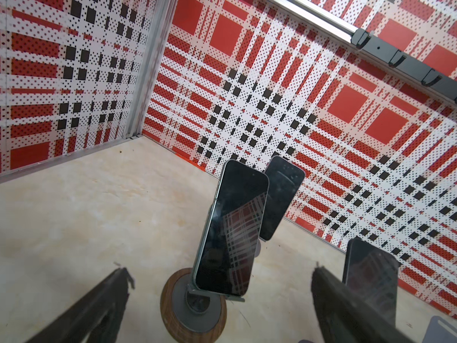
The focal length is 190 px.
What would it take, sideways and vertically, for the arm to point at the phone stand at column 194, row 311? -> Left 31 mm, down 172 mm
